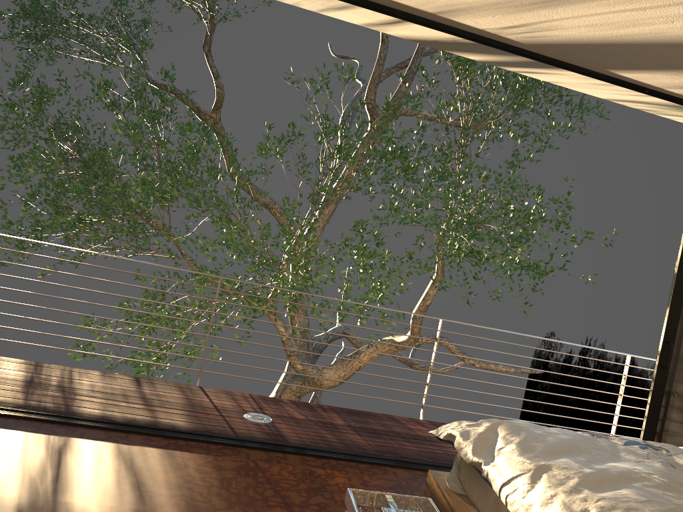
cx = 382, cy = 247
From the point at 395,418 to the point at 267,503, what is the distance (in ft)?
6.00

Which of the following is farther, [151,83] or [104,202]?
[151,83]

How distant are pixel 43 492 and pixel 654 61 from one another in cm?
334

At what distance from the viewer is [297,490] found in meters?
2.75

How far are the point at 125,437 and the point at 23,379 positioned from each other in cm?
96

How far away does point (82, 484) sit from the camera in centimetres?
238

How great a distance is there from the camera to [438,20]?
3.23 meters

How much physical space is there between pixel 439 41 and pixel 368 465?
8.64ft

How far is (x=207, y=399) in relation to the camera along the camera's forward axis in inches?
149

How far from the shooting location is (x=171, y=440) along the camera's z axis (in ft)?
9.93

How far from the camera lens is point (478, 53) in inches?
152

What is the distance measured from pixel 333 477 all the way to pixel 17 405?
1.67 m

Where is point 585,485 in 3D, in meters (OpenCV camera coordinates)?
(0.65, 0.76, 1.88)

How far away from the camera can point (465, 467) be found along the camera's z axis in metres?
2.44

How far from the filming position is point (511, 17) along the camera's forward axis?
283cm

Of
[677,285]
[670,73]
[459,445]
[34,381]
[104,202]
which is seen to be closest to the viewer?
[459,445]

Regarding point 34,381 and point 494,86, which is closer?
point 34,381

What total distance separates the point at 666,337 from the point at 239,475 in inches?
105

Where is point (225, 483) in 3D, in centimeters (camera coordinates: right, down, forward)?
(-71, 107, 267)

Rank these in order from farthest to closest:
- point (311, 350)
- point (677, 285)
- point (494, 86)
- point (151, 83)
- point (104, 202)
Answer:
point (311, 350) → point (151, 83) → point (104, 202) → point (494, 86) → point (677, 285)

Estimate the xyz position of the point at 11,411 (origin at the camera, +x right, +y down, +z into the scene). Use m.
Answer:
(-1.86, 0.82, 2.95)

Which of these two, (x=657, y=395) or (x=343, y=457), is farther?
(x=657, y=395)

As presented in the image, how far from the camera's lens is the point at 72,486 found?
2.35 meters
